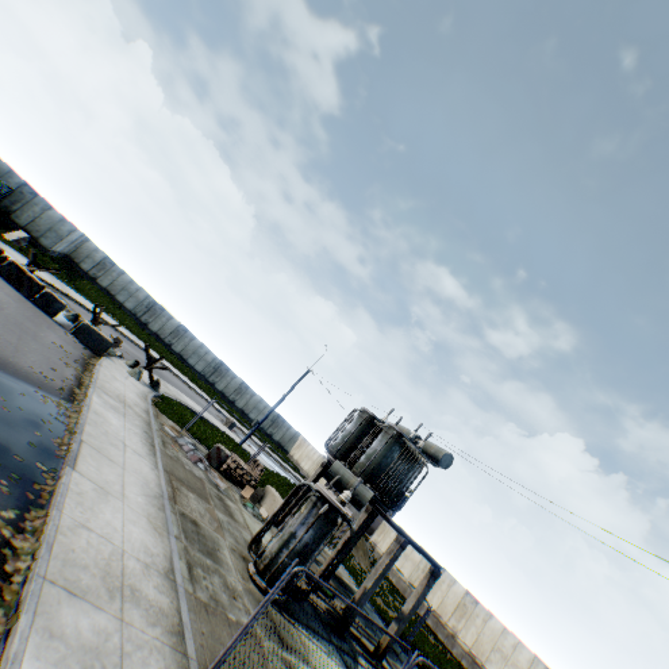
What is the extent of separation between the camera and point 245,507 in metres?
18.9

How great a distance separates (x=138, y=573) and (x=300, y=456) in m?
52.2

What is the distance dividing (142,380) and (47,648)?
20.6 m

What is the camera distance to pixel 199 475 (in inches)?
690

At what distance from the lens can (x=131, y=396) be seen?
1962cm

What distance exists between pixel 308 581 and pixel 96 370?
11808 mm

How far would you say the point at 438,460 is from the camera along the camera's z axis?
19908 mm

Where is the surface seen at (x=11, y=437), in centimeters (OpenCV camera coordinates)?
(-655, 206, 944)

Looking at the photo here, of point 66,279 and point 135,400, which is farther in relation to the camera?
point 66,279

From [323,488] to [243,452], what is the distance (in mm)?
18544

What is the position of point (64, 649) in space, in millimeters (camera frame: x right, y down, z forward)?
(-3263, 3811, 5772)

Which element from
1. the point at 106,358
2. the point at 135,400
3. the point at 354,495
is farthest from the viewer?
the point at 106,358

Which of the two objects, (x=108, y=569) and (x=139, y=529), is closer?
(x=108, y=569)

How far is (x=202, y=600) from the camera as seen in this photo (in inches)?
372

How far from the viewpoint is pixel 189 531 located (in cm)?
1201

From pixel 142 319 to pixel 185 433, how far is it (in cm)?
3453

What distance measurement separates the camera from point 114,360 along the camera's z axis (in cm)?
2337

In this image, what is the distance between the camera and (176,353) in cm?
5449

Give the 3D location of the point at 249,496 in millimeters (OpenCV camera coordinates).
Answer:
(-3669, 7084, 19892)

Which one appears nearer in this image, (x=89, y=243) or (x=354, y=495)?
(x=354, y=495)

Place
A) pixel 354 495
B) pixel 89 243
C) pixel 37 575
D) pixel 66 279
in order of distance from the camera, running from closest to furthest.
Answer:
pixel 37 575
pixel 354 495
pixel 66 279
pixel 89 243

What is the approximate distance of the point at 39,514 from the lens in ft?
26.2

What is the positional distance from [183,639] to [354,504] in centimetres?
842
